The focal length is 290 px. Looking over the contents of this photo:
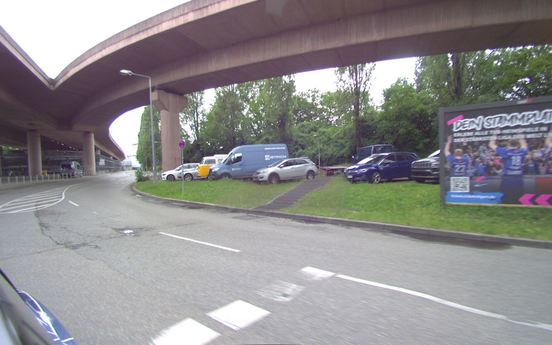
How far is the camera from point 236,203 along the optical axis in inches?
463

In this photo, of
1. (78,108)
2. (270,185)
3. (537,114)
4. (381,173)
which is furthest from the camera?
(78,108)

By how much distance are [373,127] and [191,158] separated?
123 ft

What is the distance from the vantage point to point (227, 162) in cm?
1960

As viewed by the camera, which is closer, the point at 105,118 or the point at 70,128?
the point at 105,118

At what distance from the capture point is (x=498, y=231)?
5998 mm

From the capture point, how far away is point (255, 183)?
1210cm

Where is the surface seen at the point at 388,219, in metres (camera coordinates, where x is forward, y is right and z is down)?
(7.56, 3.08, 1.24)

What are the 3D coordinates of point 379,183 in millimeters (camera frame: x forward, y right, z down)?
(13100, 4923, 525)

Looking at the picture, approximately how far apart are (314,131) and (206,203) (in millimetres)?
34641

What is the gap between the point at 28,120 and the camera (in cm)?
4681

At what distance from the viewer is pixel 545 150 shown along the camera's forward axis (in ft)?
23.2

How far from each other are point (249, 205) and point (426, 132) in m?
30.3

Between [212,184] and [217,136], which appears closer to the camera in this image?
[212,184]

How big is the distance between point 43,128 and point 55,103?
1381cm

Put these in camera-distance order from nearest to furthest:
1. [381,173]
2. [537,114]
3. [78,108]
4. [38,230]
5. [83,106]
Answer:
[537,114]
[38,230]
[381,173]
[83,106]
[78,108]

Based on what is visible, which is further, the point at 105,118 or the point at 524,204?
the point at 105,118

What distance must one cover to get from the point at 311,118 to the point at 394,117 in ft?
67.8

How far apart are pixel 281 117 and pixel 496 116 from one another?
1346 inches

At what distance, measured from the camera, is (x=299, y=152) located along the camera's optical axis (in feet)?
129

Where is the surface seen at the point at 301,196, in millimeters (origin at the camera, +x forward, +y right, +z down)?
(10543, 1088, 891)

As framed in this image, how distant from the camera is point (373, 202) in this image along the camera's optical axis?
9747 mm

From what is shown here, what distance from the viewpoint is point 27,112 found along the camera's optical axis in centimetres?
4186
